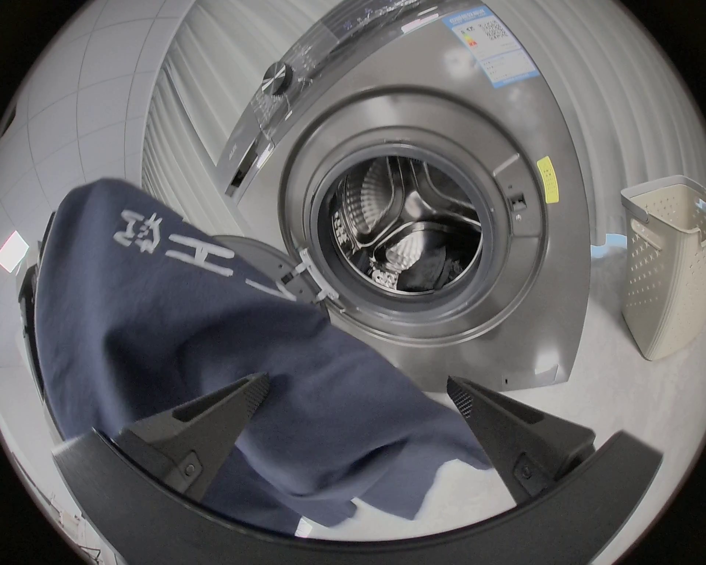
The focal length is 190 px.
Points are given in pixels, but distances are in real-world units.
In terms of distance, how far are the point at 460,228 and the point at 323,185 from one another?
1.320ft

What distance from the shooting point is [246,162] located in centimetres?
31.3

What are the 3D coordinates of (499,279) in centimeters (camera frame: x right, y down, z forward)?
(22.1, -0.4, 24.8)

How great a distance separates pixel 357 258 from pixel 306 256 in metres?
0.236

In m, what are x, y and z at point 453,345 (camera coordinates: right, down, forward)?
(0.202, 0.129, 0.353)

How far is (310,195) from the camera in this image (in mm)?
318

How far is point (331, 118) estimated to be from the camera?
221 mm

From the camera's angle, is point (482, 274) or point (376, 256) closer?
point (482, 274)

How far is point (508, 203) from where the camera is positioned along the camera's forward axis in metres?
0.192

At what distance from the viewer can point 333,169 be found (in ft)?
0.874

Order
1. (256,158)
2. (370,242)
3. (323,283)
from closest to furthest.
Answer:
(256,158)
(323,283)
(370,242)

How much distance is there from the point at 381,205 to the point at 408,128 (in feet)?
1.201

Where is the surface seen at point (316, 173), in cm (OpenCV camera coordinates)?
(-6.2, -18.0, 29.0)

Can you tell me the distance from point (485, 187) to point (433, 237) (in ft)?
1.157

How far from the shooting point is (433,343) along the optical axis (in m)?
0.374

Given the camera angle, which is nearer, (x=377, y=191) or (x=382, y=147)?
(x=382, y=147)

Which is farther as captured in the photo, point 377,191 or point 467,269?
point 377,191

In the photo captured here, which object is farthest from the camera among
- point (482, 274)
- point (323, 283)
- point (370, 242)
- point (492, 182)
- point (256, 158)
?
point (370, 242)

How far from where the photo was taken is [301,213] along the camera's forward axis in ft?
1.144

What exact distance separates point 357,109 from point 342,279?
12.18 inches

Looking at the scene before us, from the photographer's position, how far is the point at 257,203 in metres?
0.370

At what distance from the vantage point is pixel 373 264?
0.690 metres

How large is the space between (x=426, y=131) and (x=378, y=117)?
6.5 cm
